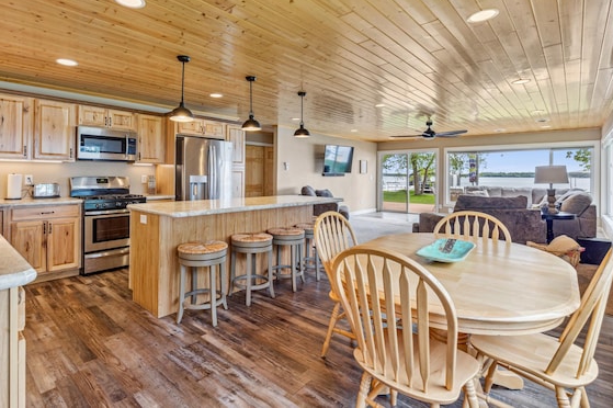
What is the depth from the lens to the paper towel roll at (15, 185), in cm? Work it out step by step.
Edge pixels: (15, 173), (14, 199)
Physical size across the view: about 30.9 cm
Size in the image = sqrt((15 - 14)^2 + (199 - 173)^2) = 26 px
Focal length: about 320 px
Depth = focal length * physical size / size in the image = 320 * 30.9 / 26 = 380.3 cm
